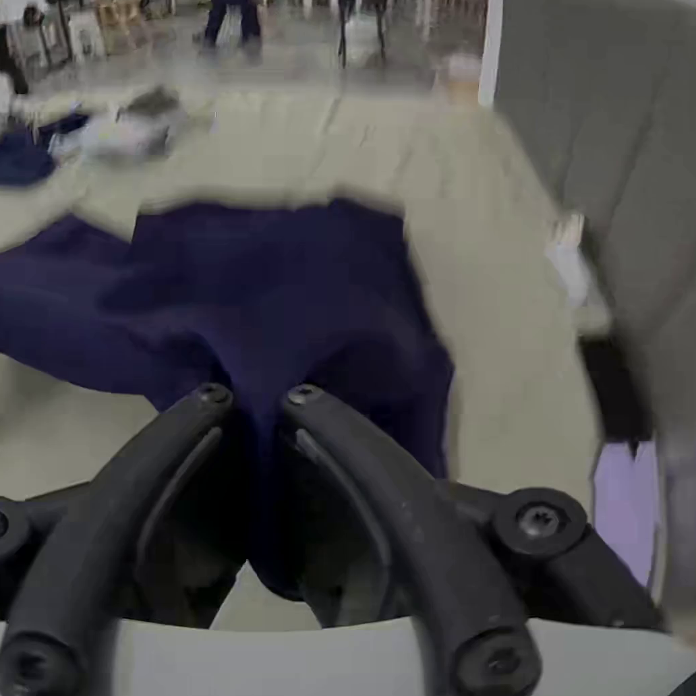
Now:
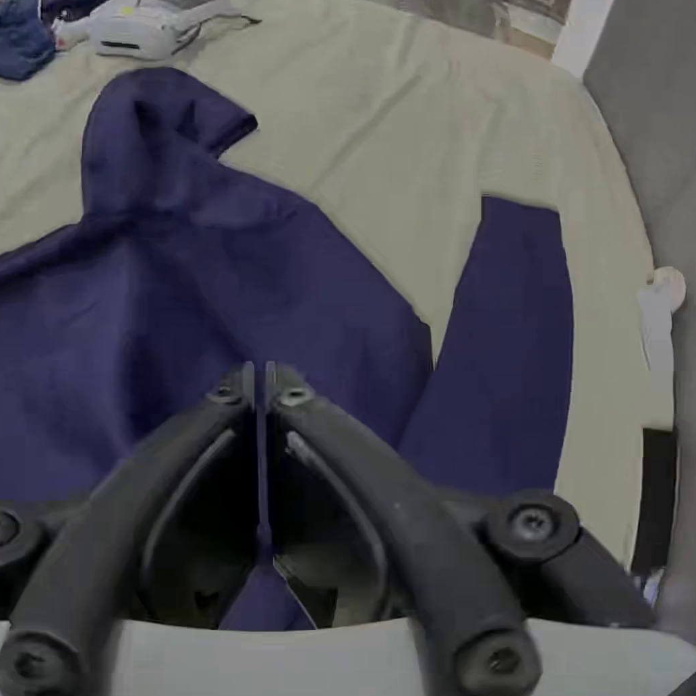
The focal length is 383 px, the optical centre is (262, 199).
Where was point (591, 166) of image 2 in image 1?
[492, 170]
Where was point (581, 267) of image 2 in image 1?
[481, 241]
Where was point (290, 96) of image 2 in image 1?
[239, 173]
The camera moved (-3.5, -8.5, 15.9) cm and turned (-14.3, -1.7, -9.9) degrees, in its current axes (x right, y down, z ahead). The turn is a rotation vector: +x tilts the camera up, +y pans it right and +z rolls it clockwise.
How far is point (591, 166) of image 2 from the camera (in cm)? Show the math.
In image 1: (492, 170)
Lens distortion: too large to triangulate
Depth ≈ 44.7 cm
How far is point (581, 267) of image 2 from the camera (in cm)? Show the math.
In image 1: (481, 241)
Lens distortion: too large to triangulate
Depth ≈ 33.1 cm
